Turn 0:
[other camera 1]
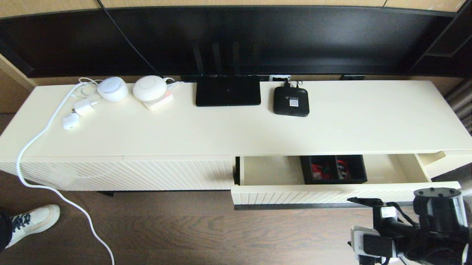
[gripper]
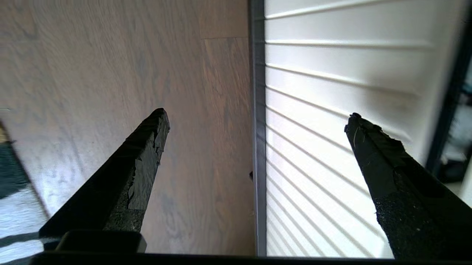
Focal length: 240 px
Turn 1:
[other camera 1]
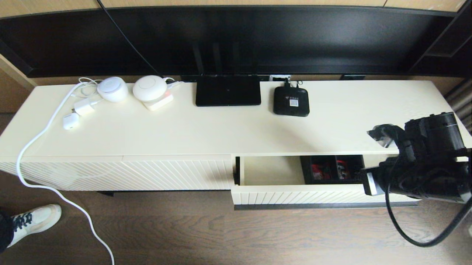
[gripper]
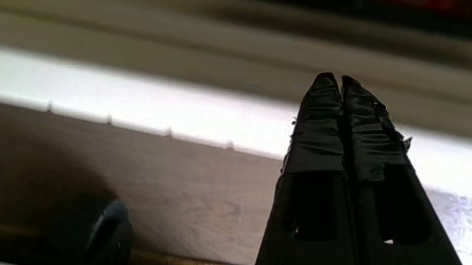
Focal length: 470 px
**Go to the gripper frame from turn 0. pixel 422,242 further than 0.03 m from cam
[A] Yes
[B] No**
A

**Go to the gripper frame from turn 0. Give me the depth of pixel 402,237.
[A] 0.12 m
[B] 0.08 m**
B

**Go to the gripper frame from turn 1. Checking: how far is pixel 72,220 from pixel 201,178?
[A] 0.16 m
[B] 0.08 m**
A

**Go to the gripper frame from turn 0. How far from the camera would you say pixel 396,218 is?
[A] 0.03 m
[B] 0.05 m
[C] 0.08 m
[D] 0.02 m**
C

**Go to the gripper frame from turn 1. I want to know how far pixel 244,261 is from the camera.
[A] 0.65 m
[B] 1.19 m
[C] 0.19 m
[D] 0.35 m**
A

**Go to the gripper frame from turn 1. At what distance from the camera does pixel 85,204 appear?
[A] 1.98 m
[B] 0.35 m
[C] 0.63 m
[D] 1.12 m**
C

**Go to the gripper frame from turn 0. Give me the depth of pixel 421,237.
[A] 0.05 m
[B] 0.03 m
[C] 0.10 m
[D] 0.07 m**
D

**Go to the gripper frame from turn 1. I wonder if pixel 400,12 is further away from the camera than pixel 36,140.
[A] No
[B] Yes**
A

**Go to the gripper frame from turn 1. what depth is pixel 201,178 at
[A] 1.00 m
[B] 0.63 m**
B

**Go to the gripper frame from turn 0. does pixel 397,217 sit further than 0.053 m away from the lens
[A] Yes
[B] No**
A

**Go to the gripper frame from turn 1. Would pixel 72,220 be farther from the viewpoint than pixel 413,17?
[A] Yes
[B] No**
A

